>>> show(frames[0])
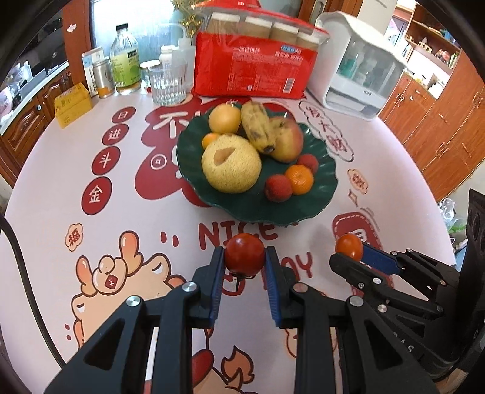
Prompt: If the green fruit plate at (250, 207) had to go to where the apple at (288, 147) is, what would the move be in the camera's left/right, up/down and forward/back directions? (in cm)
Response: 5.2 right, 7.9 up, 1.5 forward

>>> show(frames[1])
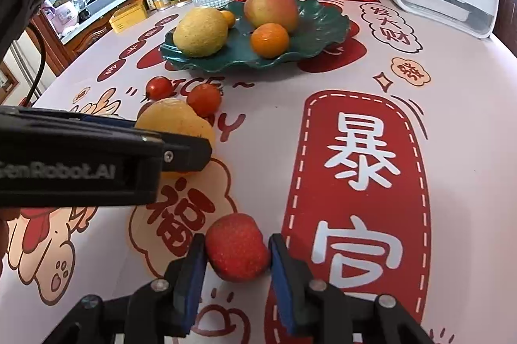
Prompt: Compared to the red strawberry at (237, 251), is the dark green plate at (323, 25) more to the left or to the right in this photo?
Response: right

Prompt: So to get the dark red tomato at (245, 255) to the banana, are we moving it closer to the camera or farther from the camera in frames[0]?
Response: farther

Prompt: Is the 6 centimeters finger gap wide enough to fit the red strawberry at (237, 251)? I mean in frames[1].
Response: yes

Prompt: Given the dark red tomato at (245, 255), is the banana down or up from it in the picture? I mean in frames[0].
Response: up

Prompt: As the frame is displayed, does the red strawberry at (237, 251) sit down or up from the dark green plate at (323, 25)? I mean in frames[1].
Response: down

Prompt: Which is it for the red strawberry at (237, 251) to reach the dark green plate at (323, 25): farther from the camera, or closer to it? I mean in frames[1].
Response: farther

